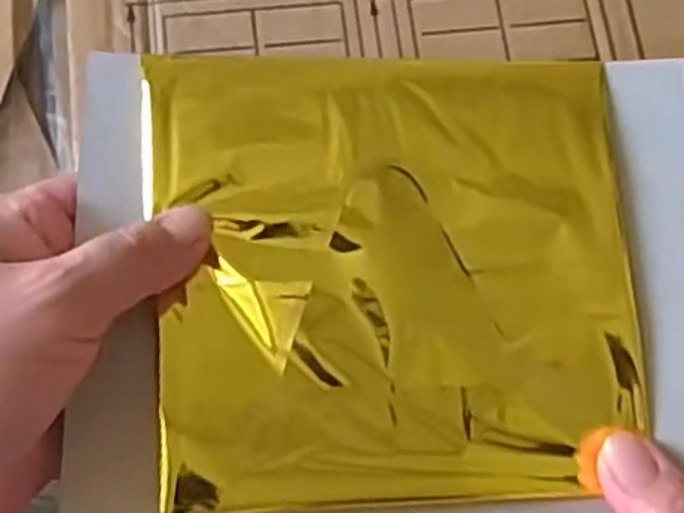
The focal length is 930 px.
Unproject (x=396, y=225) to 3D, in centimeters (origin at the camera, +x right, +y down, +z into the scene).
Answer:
(1.6, -1.0, 28.4)

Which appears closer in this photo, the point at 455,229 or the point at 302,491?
the point at 302,491

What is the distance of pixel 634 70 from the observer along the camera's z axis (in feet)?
0.997

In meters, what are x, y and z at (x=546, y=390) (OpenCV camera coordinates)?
(0.060, 0.039, 0.286)

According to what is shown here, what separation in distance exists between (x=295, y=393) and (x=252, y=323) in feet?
0.076

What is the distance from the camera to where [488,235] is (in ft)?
0.950

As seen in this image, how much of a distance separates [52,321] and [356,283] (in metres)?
0.094

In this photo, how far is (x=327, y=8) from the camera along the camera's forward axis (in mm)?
333

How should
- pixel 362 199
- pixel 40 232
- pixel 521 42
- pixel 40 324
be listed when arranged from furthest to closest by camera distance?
1. pixel 521 42
2. pixel 362 199
3. pixel 40 232
4. pixel 40 324

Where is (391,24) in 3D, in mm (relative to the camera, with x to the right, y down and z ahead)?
(18, -84, 333)

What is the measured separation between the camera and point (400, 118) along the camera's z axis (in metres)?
0.290

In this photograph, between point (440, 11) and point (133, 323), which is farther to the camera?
point (440, 11)

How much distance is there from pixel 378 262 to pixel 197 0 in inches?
4.82

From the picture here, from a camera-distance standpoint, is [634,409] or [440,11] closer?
[634,409]

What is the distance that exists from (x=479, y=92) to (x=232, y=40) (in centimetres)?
9.1

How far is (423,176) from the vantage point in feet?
0.945

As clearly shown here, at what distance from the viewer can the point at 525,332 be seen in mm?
288

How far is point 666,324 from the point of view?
0.293m

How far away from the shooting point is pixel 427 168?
28.8 centimetres

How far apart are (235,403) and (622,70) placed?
163 millimetres

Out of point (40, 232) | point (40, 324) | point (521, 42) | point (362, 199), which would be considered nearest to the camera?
point (40, 324)

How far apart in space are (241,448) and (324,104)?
10.7 cm

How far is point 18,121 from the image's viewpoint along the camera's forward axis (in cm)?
31.1
